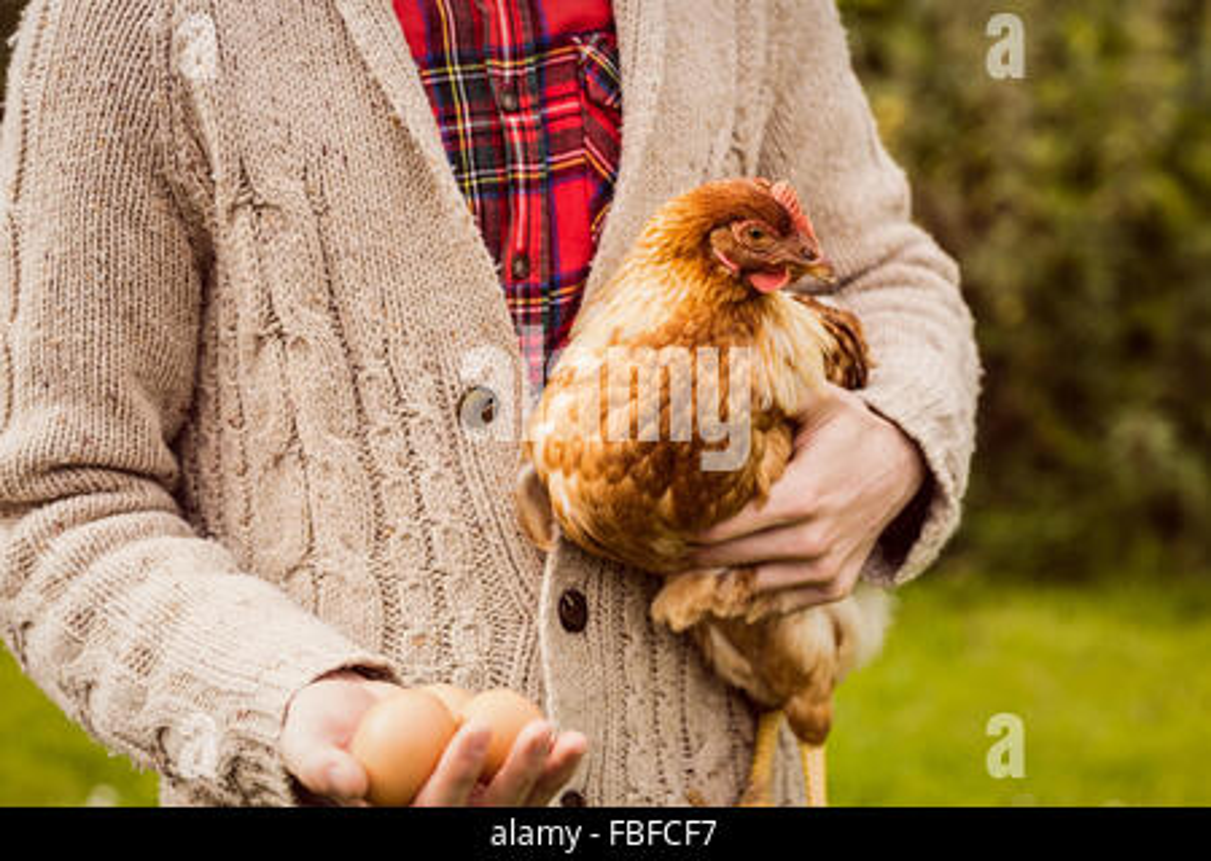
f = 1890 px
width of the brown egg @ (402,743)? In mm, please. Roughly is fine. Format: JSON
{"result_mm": 40}

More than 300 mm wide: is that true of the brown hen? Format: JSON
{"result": false}

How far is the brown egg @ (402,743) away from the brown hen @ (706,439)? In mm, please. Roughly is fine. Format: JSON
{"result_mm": 246}

